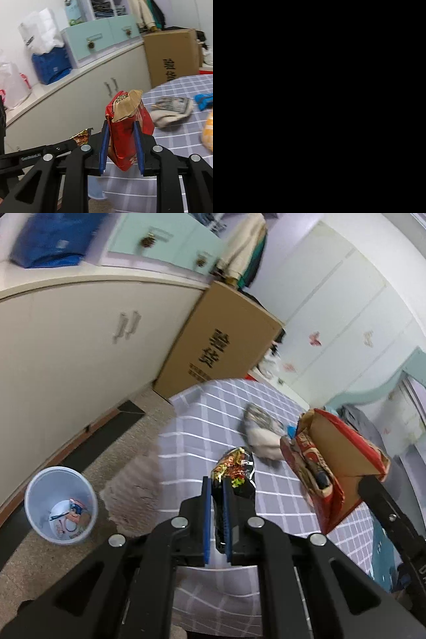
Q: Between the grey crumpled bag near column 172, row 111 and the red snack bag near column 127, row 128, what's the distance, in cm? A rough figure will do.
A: 18 cm.
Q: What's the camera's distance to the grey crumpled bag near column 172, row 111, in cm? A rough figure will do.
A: 25 cm.
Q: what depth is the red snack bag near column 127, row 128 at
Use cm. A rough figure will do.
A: 12 cm.
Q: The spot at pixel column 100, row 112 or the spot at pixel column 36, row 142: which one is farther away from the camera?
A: The spot at pixel column 100, row 112.
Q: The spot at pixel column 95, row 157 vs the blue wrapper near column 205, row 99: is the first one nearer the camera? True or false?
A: True.
